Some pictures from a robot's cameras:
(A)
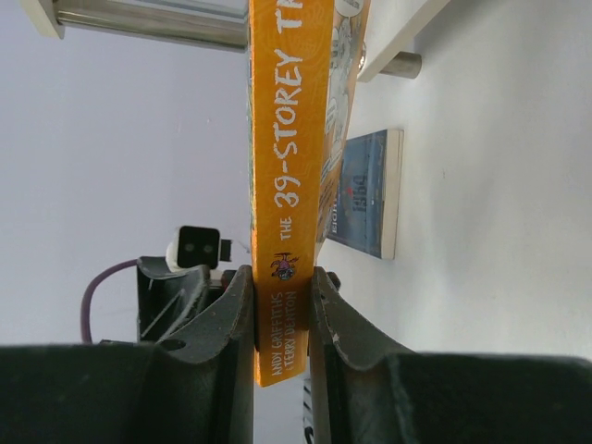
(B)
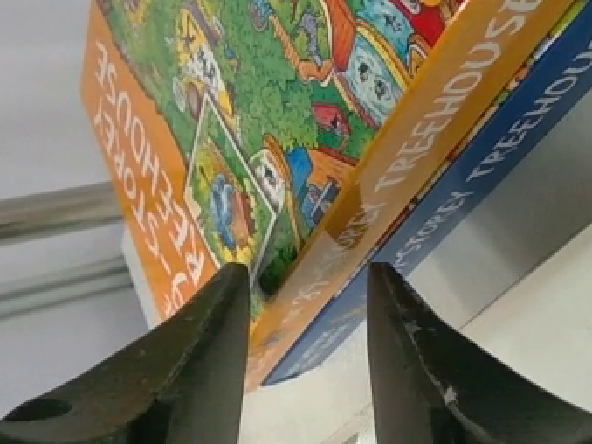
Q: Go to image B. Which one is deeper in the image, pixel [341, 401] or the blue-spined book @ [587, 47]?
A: Pixel [341, 401]
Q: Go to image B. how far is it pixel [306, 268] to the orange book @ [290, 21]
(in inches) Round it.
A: About 2 inches
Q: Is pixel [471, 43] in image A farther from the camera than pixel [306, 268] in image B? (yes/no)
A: Yes
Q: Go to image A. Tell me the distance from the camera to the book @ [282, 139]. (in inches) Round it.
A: About 4 inches
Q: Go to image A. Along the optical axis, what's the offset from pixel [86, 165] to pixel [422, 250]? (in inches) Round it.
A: About -11 inches
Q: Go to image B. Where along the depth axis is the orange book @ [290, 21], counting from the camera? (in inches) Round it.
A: About 5 inches
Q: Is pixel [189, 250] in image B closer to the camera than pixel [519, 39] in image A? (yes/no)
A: Yes
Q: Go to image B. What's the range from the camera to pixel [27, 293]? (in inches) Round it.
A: About 29 inches
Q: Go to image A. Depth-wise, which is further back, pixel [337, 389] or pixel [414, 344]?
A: Pixel [414, 344]
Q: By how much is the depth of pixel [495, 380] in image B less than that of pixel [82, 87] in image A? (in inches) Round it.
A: 22 inches
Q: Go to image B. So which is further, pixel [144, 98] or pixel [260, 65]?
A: Pixel [144, 98]
